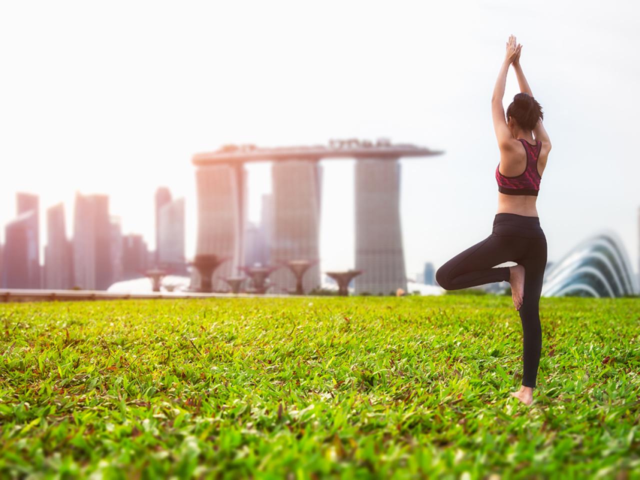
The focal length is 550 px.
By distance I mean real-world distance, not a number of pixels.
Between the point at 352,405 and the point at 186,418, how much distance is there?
962 mm

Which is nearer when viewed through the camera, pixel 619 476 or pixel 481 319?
pixel 619 476

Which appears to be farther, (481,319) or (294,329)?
(481,319)

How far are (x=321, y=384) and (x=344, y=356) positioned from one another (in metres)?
0.89

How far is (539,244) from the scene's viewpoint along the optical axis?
11.1ft

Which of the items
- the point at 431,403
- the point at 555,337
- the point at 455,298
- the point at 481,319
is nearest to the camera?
the point at 431,403

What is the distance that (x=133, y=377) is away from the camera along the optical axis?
406cm

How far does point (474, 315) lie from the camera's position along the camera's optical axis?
24.8 feet

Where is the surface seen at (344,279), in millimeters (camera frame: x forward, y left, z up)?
(23391, -1035, -1675)

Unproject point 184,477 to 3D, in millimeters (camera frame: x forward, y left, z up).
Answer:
(2170, 537, -939)

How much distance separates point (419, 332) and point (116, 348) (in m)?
3.03

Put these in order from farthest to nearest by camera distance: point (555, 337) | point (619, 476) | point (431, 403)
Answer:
point (555, 337), point (431, 403), point (619, 476)

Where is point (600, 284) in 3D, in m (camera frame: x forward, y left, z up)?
(44.72, -22.86, -3.61)

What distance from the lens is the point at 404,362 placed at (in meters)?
4.45

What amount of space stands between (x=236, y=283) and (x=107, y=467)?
25.9 meters

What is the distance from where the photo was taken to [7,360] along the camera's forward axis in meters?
4.43

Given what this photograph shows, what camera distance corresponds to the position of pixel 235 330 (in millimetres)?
5879

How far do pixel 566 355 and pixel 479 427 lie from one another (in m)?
2.37

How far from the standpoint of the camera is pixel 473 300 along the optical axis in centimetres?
1172

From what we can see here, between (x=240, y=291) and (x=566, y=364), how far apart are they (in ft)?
76.8

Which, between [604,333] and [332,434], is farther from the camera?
[604,333]

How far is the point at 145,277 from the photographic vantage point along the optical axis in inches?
989

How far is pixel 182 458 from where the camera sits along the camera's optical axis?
232 cm
